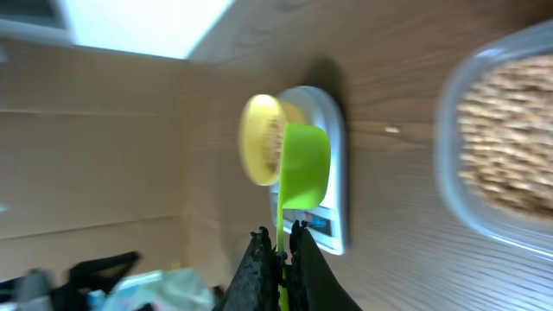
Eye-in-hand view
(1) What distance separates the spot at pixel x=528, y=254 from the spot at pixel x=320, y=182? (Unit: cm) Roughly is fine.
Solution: Approx. 19 centimeters.
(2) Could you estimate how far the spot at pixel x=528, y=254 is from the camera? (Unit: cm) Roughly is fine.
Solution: Approx. 20 centimeters.
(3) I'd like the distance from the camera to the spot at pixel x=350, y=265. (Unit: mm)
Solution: Approx. 354 millimeters.
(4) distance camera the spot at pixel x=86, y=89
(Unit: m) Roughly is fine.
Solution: Approx. 0.92 meters.
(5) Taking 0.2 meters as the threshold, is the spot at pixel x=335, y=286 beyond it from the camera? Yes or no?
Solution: No.
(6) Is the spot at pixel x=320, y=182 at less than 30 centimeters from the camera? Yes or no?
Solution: Yes.
